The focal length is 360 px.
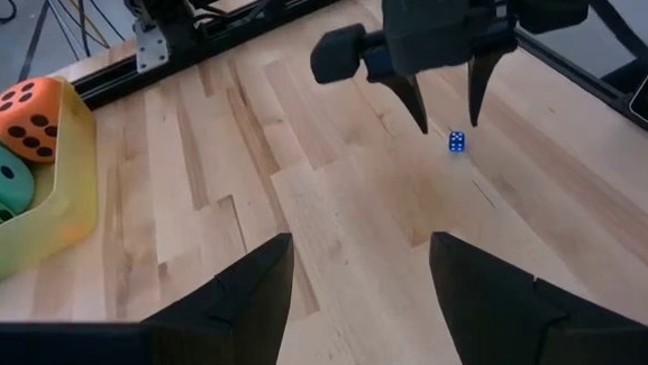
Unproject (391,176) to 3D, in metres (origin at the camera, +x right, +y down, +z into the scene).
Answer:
(0.064, -0.005, 0.344)

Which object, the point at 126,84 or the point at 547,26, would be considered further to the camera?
the point at 126,84

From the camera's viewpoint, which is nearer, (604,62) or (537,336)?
(537,336)

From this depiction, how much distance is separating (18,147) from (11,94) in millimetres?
75

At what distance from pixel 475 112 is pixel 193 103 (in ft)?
1.198

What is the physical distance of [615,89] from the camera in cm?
33.6

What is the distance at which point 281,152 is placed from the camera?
1.310 ft

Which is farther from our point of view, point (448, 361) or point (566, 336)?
point (448, 361)

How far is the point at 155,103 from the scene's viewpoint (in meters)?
0.518

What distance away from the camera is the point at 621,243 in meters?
0.259

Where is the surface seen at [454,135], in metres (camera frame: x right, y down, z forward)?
(0.123, -0.044, 0.340)

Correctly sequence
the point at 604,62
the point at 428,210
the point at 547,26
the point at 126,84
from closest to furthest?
1. the point at 547,26
2. the point at 428,210
3. the point at 604,62
4. the point at 126,84

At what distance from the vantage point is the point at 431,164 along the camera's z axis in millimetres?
341

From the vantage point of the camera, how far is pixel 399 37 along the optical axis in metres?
0.202

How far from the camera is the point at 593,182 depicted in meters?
0.291

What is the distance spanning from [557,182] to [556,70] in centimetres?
14.7

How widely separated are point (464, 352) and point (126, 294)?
340 mm

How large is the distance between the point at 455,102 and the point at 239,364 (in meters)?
0.372

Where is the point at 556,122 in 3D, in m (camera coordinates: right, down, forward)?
(0.218, -0.056, 0.334)

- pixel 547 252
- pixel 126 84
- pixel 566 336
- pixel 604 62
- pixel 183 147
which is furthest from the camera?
pixel 126 84

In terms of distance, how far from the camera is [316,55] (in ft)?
0.912

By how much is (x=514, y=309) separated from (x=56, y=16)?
4.006 meters

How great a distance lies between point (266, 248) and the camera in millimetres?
93
